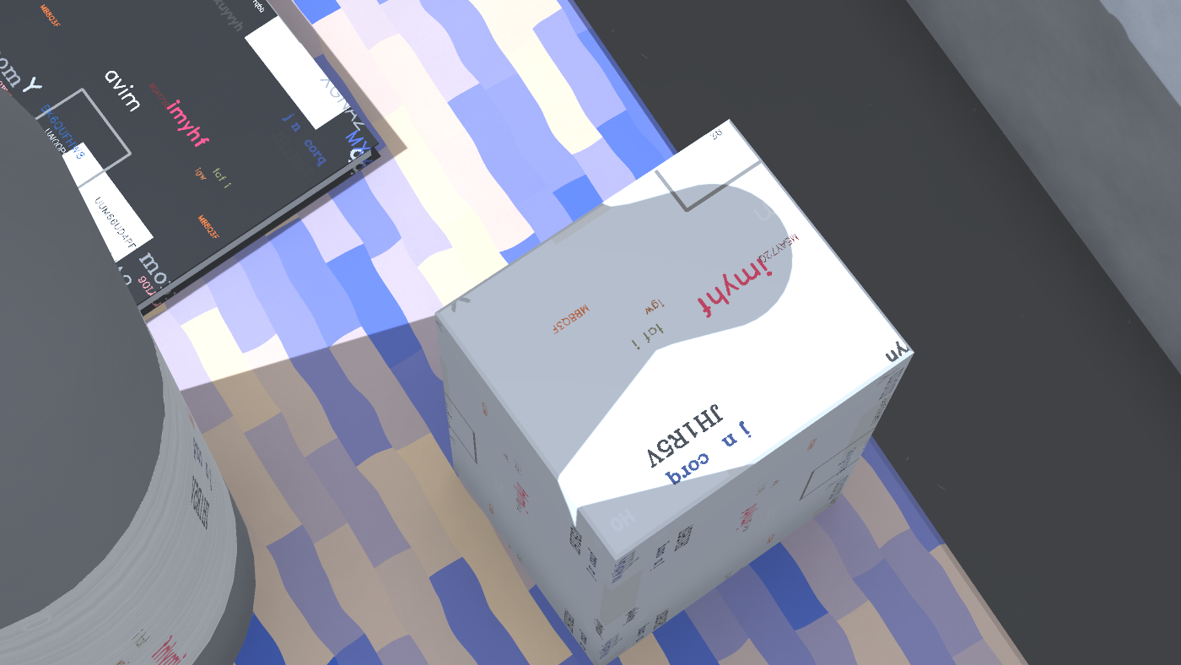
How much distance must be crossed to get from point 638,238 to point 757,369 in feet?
0.12

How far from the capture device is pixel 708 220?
48.5 centimetres

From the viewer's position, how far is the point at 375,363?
1.993ft

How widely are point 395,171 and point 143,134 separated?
69mm

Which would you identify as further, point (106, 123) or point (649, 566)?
point (106, 123)

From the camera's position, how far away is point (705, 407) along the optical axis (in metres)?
0.47

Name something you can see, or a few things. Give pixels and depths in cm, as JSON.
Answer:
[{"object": "box", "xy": [664, 390], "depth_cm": 47.3}]

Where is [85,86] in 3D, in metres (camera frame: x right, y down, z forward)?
(-0.138, -0.067, 0.620)

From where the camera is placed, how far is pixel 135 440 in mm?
417

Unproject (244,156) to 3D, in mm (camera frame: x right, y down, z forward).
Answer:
(-94, -48, 615)

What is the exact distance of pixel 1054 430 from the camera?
124.7cm

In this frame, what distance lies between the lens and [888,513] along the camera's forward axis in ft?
1.96

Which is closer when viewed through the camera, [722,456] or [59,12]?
[722,456]

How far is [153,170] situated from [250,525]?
10.0 centimetres

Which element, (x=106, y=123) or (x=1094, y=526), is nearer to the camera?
(x=106, y=123)

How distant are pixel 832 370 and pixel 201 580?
14.9cm

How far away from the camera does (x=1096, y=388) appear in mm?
1256

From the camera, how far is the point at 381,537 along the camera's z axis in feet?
1.94
